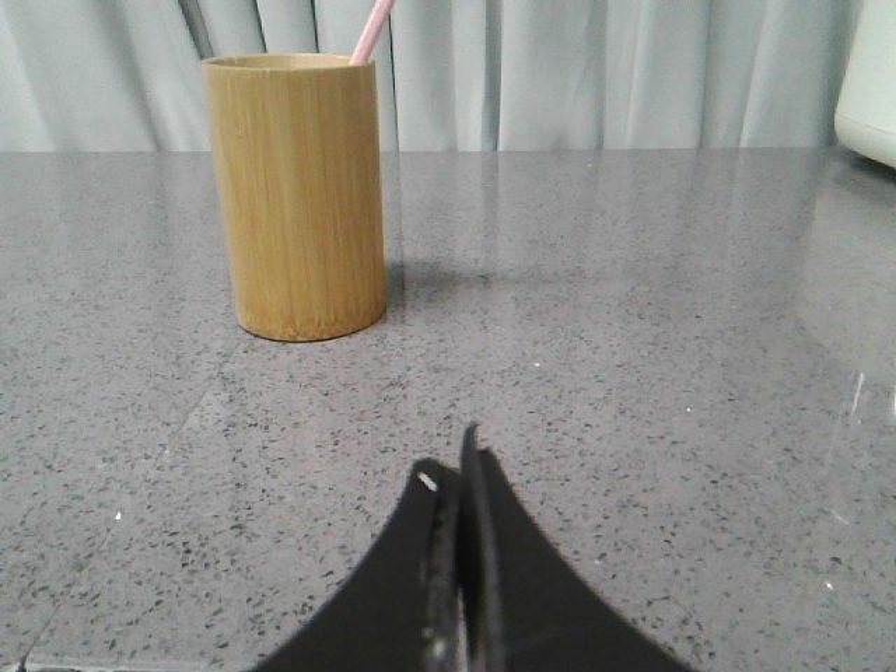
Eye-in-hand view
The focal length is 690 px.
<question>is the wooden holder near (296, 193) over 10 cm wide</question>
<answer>No.</answer>
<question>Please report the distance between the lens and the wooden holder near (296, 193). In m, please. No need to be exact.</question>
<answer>Looks like 0.31 m.</answer>
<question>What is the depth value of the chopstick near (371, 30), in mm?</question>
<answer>Depth: 312 mm.</answer>
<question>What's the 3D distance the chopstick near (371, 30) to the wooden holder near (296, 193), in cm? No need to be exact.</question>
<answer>Somewhere around 8 cm.</answer>
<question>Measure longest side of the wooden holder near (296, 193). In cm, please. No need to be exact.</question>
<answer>It's about 15 cm long.</answer>
